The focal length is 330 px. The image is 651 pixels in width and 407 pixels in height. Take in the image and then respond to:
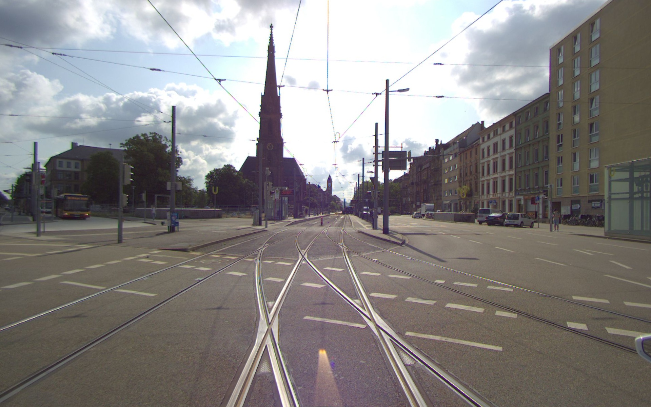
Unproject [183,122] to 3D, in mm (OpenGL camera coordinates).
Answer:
(-9394, 5201, -21683)

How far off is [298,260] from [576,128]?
45.8 meters

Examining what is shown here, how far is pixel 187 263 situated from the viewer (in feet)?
30.0

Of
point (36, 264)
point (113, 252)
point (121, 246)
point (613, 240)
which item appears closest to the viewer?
point (36, 264)

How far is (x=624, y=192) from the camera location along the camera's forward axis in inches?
767

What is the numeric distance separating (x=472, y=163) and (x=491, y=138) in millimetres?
9868

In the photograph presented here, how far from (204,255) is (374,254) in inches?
214

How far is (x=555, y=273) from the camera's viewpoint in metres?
8.03

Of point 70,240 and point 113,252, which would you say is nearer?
point 113,252

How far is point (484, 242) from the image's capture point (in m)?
15.1

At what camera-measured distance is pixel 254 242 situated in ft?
49.0

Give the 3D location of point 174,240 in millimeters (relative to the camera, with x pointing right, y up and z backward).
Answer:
(-6754, -1484, -14691)

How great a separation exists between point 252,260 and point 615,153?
1601 inches

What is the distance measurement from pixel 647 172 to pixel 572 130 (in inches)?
1076

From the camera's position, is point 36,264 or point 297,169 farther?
point 297,169

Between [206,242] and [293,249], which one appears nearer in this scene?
[293,249]

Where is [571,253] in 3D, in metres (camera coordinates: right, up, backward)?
(8.48, -1.58, -11.64)

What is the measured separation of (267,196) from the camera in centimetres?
3141

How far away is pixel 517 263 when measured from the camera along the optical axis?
31.6 ft

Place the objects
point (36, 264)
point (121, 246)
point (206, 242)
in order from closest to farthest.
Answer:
point (36, 264), point (121, 246), point (206, 242)

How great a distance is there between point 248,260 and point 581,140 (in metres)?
44.5

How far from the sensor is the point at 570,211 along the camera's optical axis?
135ft

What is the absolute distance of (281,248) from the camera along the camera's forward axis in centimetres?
1253
